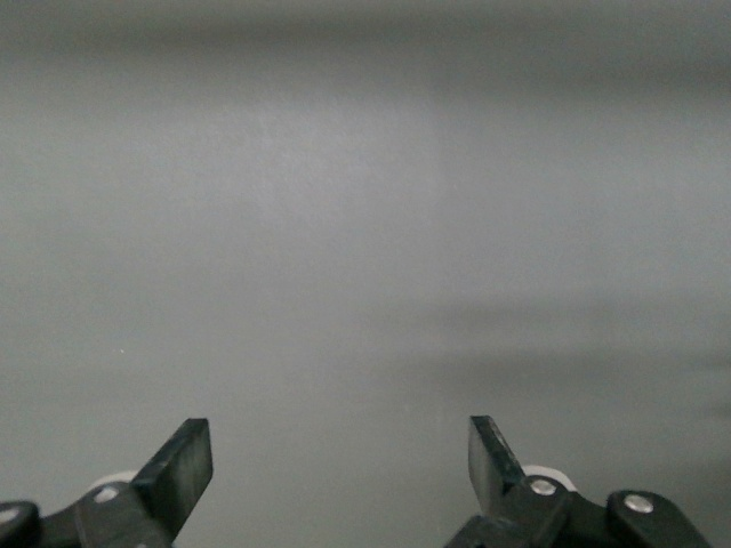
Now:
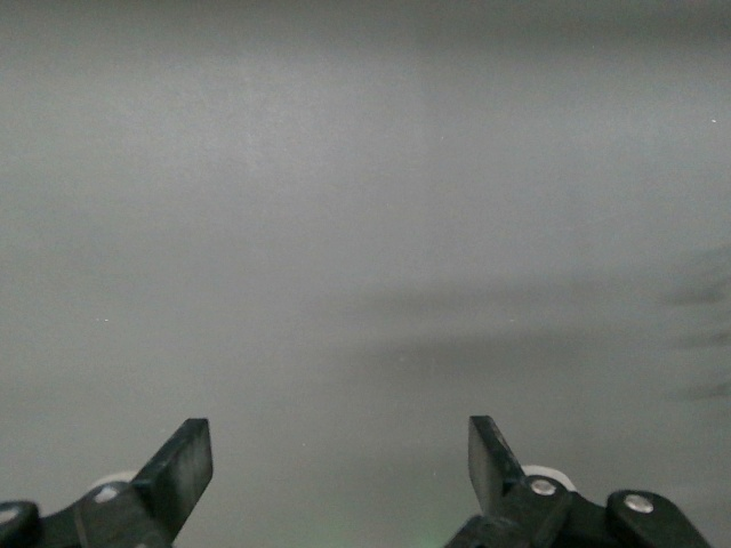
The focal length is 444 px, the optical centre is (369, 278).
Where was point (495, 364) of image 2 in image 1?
[505, 417]
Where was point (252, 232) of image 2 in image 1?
[264, 273]
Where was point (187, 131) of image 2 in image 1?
[206, 175]
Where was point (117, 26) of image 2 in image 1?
[146, 78]
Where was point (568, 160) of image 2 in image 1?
[586, 210]
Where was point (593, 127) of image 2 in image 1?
[614, 176]
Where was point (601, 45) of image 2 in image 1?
[623, 93]
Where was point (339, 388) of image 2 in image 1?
[344, 432]
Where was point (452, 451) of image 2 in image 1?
[458, 504]
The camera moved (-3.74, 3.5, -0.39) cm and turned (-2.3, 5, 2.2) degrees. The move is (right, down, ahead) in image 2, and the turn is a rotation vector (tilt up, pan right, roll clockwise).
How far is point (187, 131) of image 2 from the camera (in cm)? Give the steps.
Same point in image 1: (206, 175)
Lens distortion: small
Without the rotation = (206, 175) rotated by (2.3, -5, -2.2) degrees = (154, 159)
Disparity in x = 154 − 187 = -33 px
Pixels from centre = 154 − 369 = -215 px
Depth = (focal length × move right − pixels from centre × move ahead) ÷ disparity = (444 × (-3.74) − (-215) × (-0.39)) ÷ (-33) = (-1660.56 − 83.85) ÷ (-33) = -1744.41 ÷ (-33) = 52.9 cm
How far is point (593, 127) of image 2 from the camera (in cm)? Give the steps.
Same point in image 1: (614, 176)
Lens distortion: small
Without the rotation = (614, 176) rotated by (2.3, -5, -2.2) degrees = (564, 153)
Disparity in x = 564 − 593 = -29 px
Pixels from centre = 564 − 369 = 195 px
Depth = (focal length × move right − pixels from centre × move ahead) ÷ disparity = (444 × (-3.74) − 195 × (-0.39)) ÷ (-29) = (-1660.56 − (-76.05)) ÷ (-29) = -1584.51 ÷ (-29) = 54.6 cm
